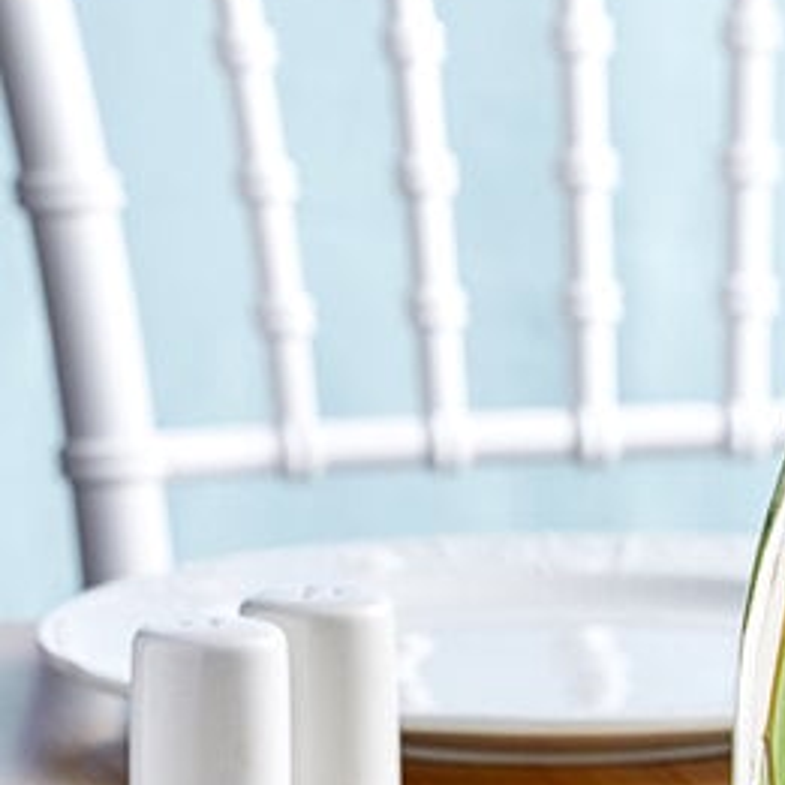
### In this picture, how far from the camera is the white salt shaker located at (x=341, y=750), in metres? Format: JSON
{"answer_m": 1.365}

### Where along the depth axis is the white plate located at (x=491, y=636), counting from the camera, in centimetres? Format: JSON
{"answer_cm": 162.6}

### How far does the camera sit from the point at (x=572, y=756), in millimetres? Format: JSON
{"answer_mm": 1499}

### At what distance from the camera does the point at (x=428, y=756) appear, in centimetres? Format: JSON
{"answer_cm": 149.1}

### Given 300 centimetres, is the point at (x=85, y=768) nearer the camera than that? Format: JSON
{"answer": true}

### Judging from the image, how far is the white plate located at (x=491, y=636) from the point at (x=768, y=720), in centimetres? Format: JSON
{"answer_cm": 44.9}

